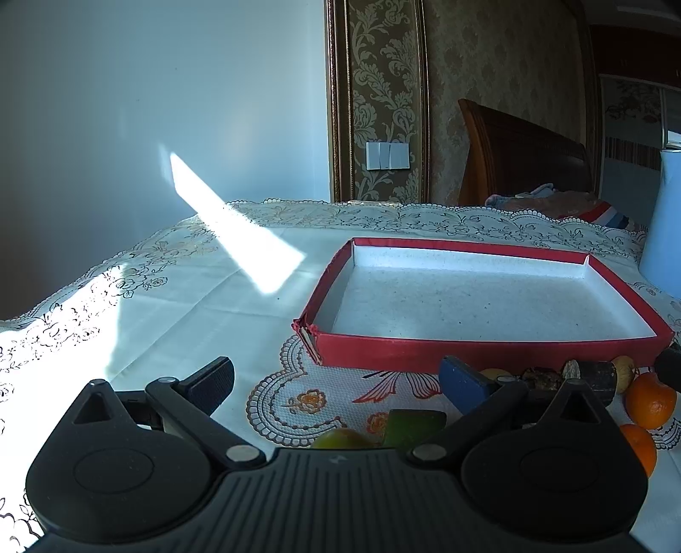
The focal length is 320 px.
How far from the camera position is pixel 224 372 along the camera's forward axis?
118 millimetres

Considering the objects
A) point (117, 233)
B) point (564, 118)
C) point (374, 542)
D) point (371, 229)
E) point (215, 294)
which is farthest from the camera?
point (564, 118)

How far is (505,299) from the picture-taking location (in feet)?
0.95

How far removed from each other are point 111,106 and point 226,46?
0.35 meters

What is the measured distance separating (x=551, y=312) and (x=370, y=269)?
0.20m

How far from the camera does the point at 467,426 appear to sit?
0.07m

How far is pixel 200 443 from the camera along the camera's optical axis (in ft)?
0.21

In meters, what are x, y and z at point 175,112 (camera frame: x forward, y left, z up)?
(0.679, 0.428, 0.456)

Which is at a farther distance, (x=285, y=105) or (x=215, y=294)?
(x=285, y=105)

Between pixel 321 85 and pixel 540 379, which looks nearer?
pixel 540 379

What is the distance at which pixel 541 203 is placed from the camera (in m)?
1.11

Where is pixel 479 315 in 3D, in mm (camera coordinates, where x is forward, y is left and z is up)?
(266, -129, -29)

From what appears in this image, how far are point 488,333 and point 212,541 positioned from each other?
0.25m

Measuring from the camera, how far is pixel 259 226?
1.781 feet

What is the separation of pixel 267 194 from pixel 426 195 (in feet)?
1.89

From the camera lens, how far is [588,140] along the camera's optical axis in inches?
74.45

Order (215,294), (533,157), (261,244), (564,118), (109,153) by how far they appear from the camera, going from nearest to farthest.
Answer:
(215,294), (261,244), (109,153), (533,157), (564,118)

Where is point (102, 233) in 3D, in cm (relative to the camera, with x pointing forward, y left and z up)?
(70.2, 64.8, 13.8)

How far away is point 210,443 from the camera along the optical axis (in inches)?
2.47

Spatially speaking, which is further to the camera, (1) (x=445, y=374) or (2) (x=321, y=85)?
(2) (x=321, y=85)

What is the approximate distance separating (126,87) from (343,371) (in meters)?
0.89

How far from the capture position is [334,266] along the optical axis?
0.996 feet

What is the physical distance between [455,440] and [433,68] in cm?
130.4
